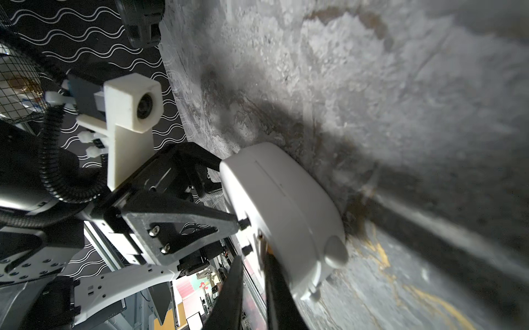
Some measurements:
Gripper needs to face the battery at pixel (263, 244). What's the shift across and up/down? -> right by 0.3 centimeters; up by 1.0 centimeters
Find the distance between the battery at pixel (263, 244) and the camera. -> about 9.5 centimeters
